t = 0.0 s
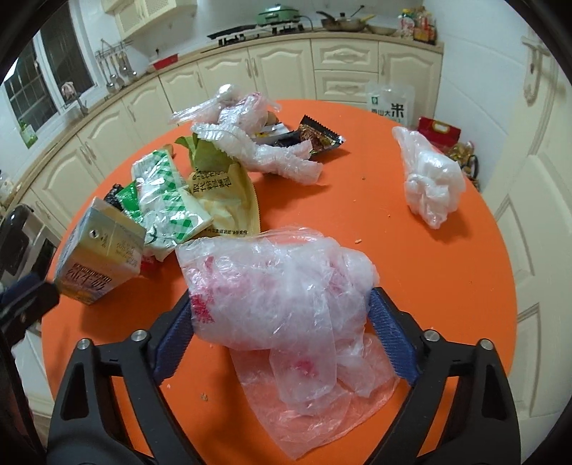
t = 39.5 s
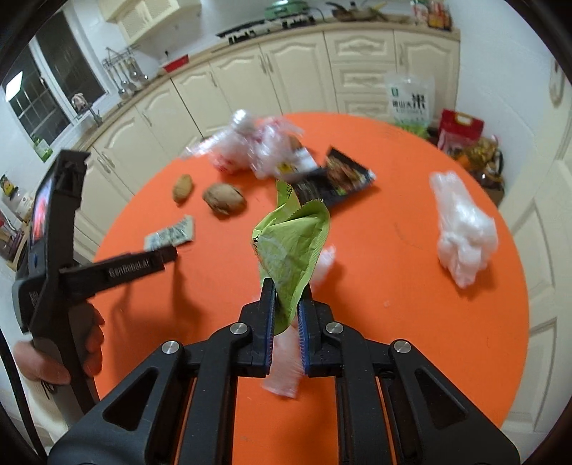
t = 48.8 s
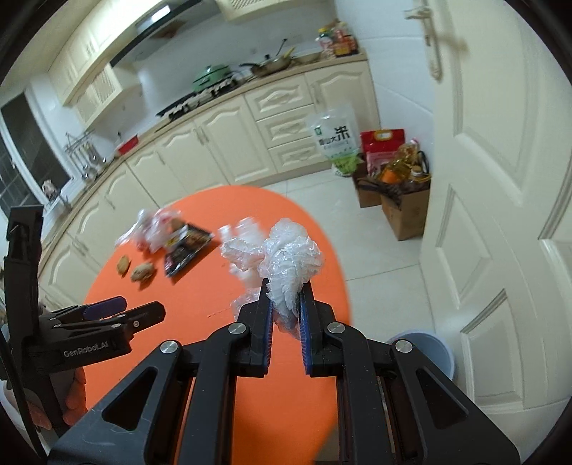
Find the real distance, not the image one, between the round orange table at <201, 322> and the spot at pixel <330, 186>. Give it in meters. Around 1.324 m
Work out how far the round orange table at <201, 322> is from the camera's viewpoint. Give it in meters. Around 0.222 m
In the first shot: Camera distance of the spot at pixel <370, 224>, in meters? Around 0.155 m
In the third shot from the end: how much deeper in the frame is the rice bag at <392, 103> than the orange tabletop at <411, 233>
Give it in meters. Around 0.916 m
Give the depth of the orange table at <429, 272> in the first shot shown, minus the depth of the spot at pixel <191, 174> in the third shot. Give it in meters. -1.528 m
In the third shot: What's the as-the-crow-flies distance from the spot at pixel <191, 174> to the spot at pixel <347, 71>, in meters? Around 1.390 m
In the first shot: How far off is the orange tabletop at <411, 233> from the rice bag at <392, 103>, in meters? Around 1.319 m
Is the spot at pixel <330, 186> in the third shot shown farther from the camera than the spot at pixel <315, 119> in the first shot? Yep
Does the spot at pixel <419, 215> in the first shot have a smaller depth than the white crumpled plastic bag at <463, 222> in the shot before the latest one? Nope
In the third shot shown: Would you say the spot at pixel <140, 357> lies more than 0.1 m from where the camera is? Yep
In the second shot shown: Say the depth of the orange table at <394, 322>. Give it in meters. Around 0.131 m
